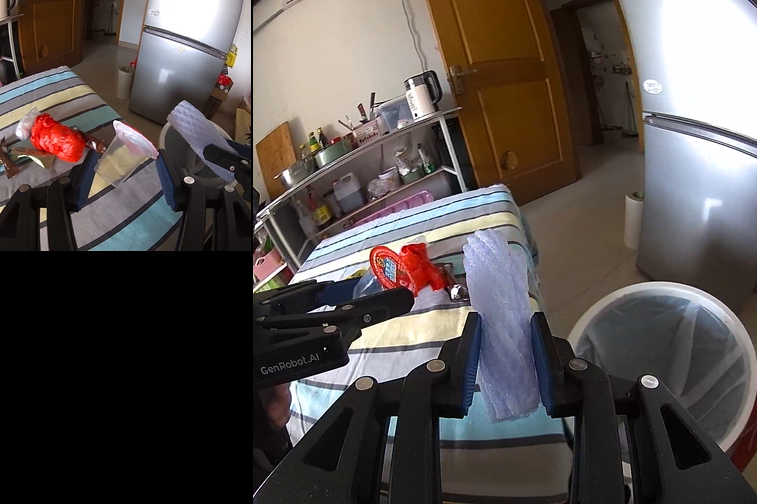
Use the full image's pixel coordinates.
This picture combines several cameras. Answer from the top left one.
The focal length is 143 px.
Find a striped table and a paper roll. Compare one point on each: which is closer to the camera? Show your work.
Striped table: at (12, 100), depth ≈ 27.8 cm
Paper roll: at (125, 83), depth ≈ 108.4 cm
Depths: 27.8 < 108.4
Closer to the camera: striped table
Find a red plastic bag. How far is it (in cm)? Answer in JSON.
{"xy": [56, 139], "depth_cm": 16.5}
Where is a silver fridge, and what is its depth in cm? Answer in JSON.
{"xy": [186, 49], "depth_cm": 62.7}
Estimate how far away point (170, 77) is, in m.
0.761
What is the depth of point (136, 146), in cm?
10.9
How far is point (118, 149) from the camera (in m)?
0.121
